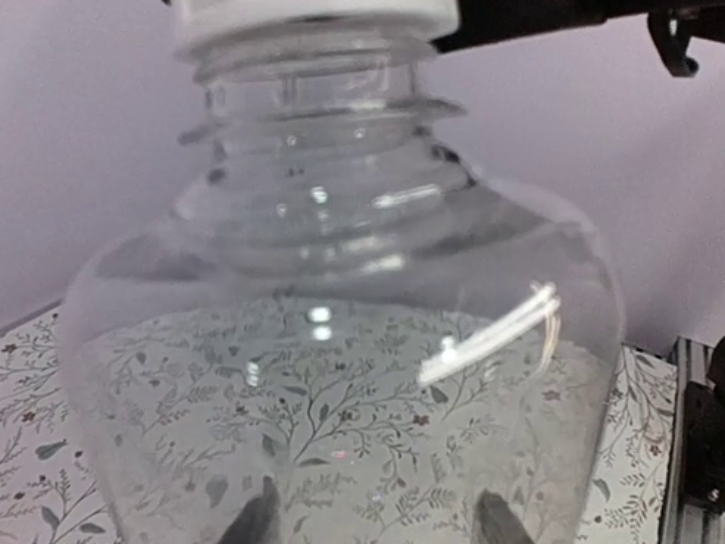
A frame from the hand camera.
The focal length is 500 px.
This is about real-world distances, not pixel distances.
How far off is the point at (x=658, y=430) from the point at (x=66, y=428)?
About 23.8 in.

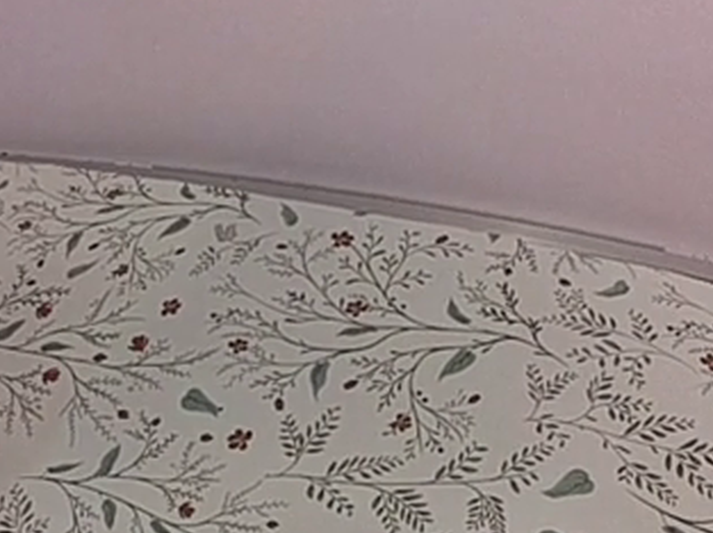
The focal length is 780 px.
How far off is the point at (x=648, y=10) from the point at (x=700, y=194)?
About 6.1 in.

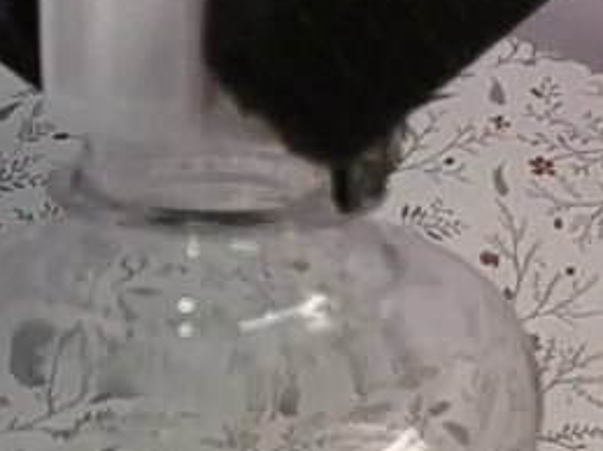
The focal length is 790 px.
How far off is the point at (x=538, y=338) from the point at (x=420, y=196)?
About 4.4 in.

